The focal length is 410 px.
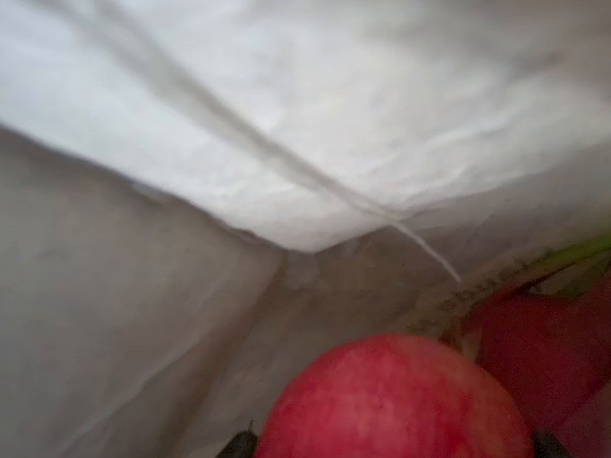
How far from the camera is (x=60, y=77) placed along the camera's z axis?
0.185 feet

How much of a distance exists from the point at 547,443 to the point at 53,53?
0.103 meters

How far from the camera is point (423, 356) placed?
7.9 cm

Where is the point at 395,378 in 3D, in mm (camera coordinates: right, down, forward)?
(17, 26, 76)

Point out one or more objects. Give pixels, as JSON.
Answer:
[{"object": "pink dragon fruit", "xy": [573, 352]}]

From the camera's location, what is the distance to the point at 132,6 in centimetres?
5.0

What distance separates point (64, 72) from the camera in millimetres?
56

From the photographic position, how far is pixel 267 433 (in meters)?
0.084

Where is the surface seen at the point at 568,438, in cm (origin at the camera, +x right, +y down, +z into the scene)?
(7.6, 5.7, 10.5)

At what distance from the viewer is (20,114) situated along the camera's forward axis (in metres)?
0.060

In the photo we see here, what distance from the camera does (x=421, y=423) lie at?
0.070 metres

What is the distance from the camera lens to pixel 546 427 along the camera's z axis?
10.9cm

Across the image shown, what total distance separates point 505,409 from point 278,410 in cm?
4.6
